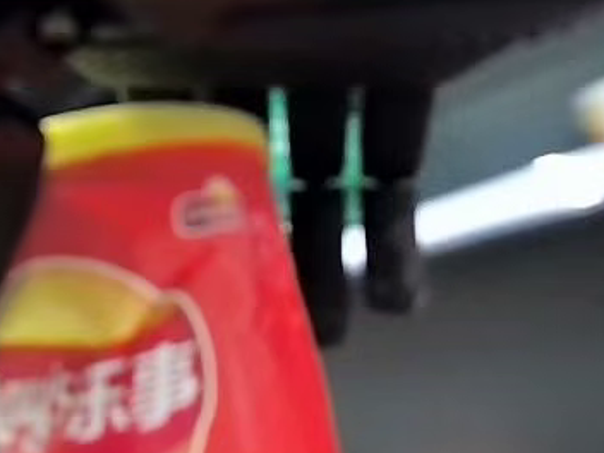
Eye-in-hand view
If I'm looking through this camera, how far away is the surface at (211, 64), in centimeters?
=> 7.0 cm
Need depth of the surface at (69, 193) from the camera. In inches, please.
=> 3.1 in
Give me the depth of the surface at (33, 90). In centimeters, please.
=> 7.1 cm
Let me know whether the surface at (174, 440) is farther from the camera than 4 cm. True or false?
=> true
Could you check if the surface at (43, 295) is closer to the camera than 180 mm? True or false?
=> true
